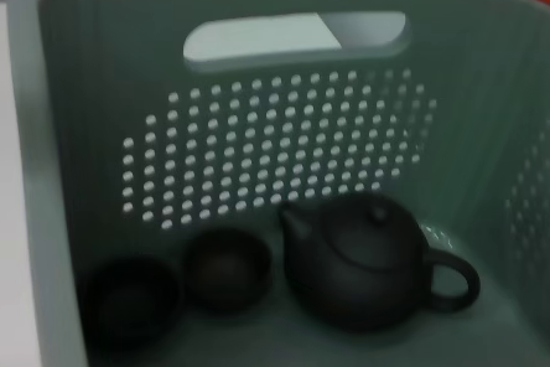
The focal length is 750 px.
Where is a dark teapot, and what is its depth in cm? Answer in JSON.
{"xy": [361, 260], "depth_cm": 37.0}
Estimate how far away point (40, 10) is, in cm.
24.6
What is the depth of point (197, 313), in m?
0.383
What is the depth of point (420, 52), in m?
0.380
